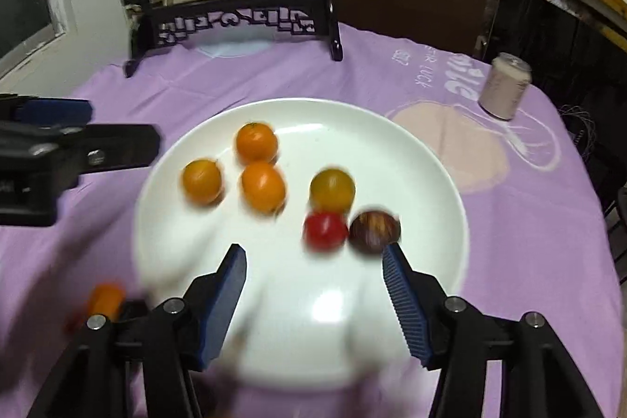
Operator: To grasp the red tomato, what opening width is needed? No need to be exact.
Robot: ~3 cm.
Operator: How far is the white oval plate located at (313, 319) from the purple cloth located at (539, 247)? No need to be exact.
Robot: ~22 cm.
